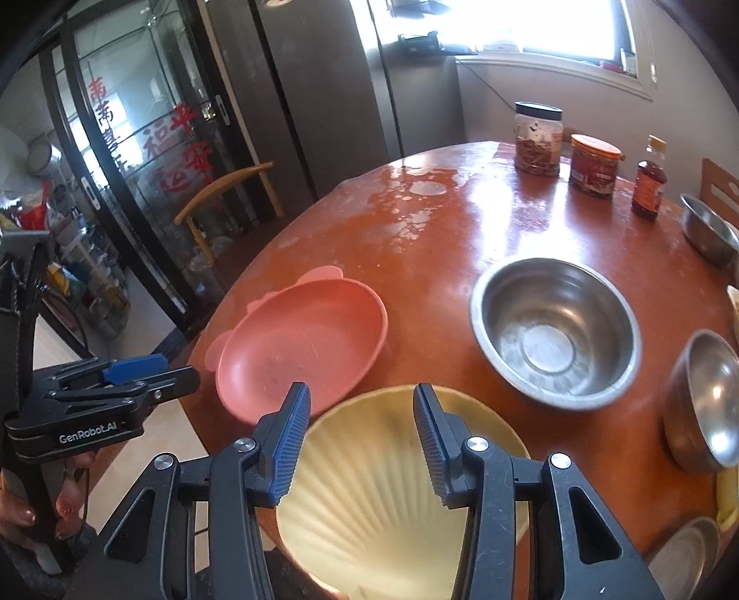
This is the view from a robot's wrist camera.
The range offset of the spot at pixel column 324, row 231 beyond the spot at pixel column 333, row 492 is 231 mm.
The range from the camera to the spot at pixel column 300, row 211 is 1430 mm.
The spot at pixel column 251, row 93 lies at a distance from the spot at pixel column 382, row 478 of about 1537 mm.
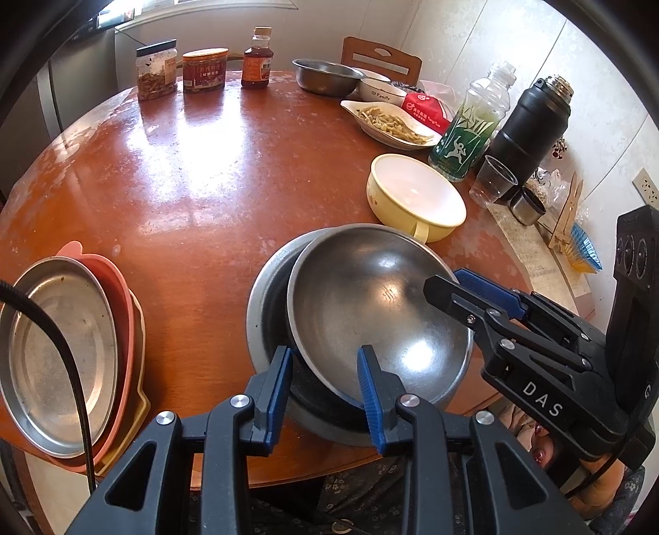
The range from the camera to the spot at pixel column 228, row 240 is 204 mm.
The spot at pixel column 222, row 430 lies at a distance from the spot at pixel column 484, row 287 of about 169 mm.
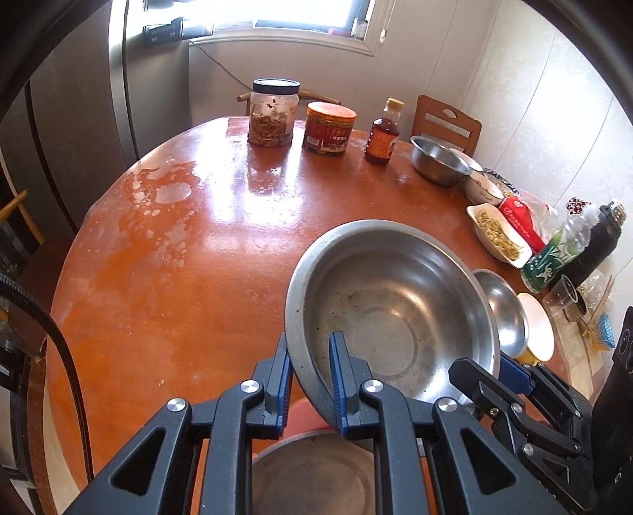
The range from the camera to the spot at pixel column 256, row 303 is 243 mm.
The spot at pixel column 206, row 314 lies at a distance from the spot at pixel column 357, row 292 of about 153 mm.
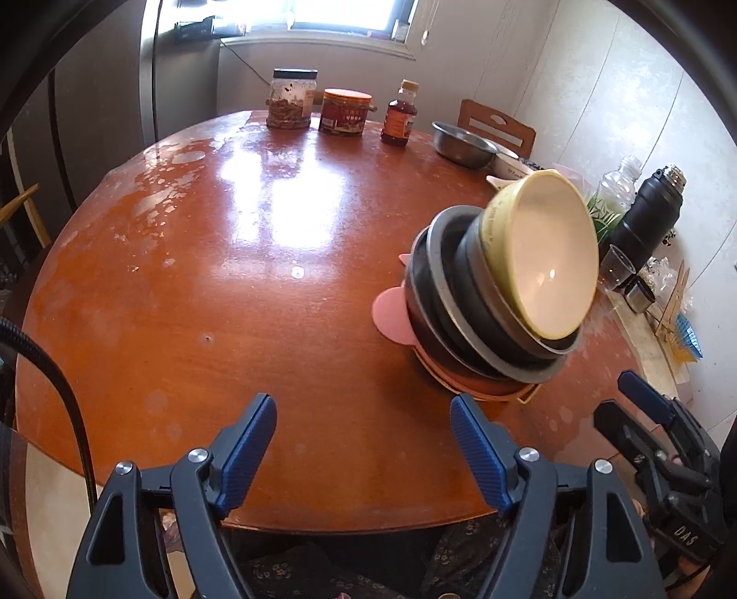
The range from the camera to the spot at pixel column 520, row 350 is 154 mm.
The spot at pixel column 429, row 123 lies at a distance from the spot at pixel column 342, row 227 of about 1323 mm.
